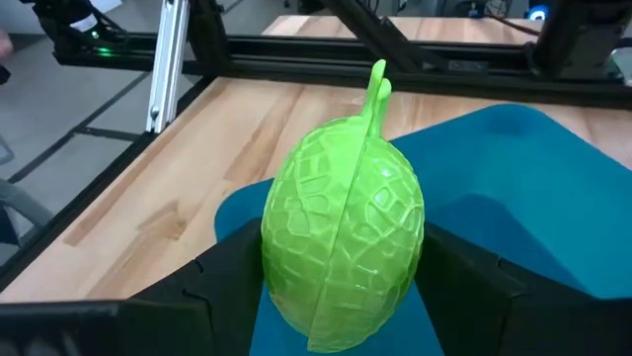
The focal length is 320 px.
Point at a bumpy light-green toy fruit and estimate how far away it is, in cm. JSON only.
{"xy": [346, 227], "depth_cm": 7.8}
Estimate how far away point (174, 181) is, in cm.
26.9
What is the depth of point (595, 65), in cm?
25.6
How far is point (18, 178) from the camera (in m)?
1.59
